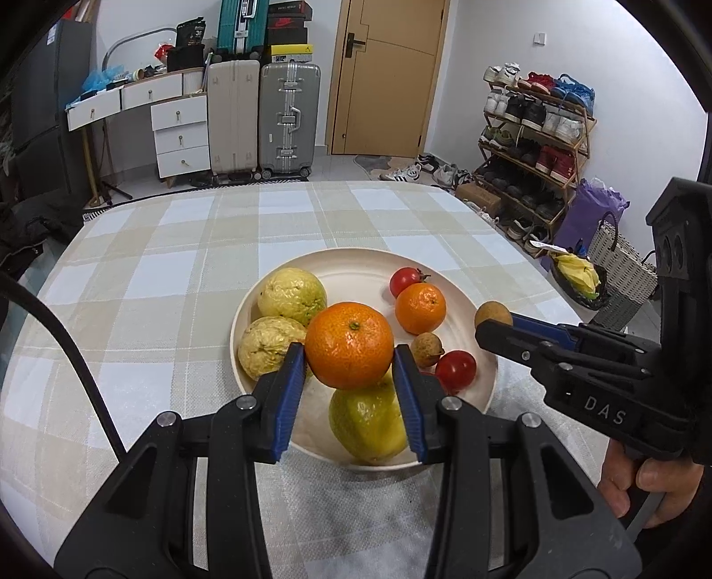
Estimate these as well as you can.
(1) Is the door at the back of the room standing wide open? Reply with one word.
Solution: No
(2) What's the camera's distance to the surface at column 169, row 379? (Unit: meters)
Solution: 0.198 m
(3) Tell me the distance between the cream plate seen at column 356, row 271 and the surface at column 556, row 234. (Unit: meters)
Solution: 1.751 m
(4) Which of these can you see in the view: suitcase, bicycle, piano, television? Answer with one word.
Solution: Suitcase
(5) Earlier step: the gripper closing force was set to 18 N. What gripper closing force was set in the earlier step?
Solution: The gripper closing force was set to 18 N.
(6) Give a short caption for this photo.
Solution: Gripper holding an orange above a plate of fruit
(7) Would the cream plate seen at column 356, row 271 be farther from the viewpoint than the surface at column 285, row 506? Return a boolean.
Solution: true
